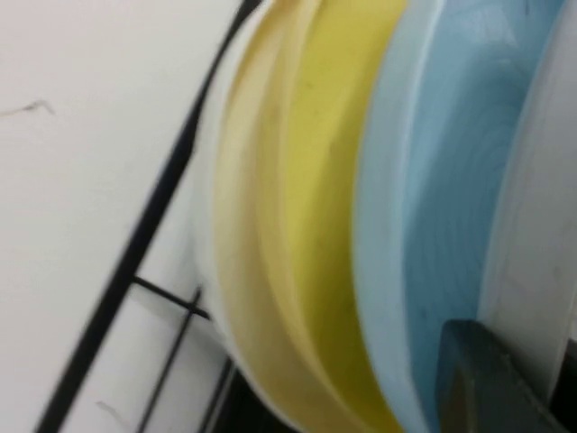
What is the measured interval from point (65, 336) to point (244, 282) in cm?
14.0

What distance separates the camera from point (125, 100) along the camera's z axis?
0.884 feet

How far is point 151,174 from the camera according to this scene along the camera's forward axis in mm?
286

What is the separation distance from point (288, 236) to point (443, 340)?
5.5cm

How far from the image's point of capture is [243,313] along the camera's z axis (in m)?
0.17

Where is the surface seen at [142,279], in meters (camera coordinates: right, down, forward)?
(-0.079, 0.031, 0.293)

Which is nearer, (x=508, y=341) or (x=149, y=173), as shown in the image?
(x=508, y=341)

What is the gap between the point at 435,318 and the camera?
0.430 feet

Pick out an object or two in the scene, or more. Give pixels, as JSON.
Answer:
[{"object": "light blue plate", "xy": [451, 180]}, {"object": "grey plate", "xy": [541, 226]}]

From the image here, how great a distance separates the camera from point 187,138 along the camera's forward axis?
296mm

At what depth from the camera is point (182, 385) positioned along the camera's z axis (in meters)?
0.33

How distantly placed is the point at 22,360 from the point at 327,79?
7.68 inches

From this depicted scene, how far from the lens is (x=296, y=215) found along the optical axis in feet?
0.50

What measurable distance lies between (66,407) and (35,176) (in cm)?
11.6

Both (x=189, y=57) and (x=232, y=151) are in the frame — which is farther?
(x=189, y=57)

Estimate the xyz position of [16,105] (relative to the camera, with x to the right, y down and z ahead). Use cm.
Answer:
(-11.6, -4.9, 23.4)

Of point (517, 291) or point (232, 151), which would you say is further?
point (232, 151)

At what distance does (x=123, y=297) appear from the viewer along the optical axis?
0.938ft
